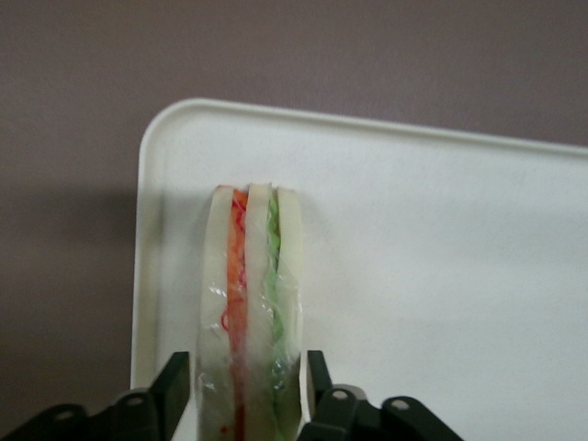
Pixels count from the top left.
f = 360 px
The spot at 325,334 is 0 cm above the tabletop.
